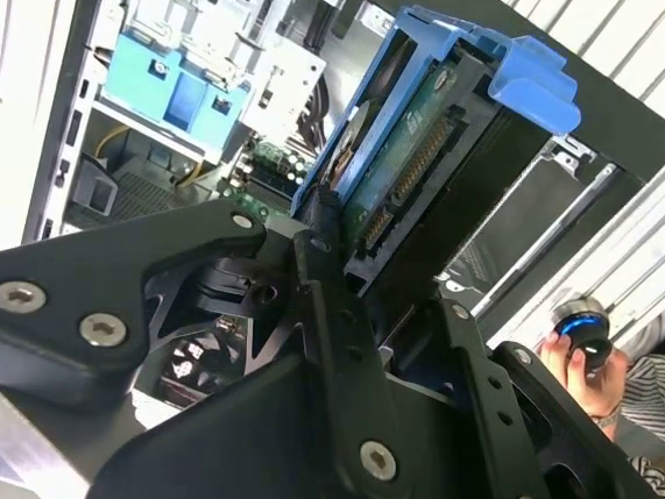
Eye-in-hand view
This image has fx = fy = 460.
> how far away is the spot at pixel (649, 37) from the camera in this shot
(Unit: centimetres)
41.6cm
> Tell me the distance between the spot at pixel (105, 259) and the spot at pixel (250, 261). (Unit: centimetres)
3.4cm
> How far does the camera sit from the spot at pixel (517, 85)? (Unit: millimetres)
94mm
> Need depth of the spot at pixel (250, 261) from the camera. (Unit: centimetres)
10.6cm
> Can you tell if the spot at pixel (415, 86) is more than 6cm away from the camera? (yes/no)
Yes
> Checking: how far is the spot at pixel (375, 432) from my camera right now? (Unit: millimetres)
67mm
